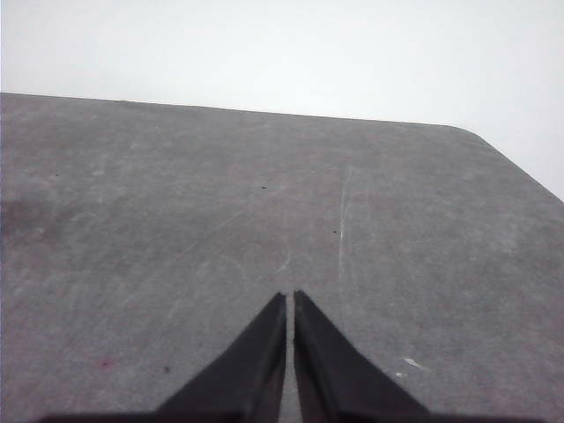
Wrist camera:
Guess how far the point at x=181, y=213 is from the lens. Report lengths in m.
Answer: 0.393
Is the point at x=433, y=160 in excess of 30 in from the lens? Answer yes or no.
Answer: No.
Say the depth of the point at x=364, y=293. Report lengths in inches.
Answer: 12.5
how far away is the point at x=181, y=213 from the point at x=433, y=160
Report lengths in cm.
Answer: 37.4
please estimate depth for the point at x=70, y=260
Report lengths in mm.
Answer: 319
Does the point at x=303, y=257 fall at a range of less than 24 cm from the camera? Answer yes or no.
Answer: No.
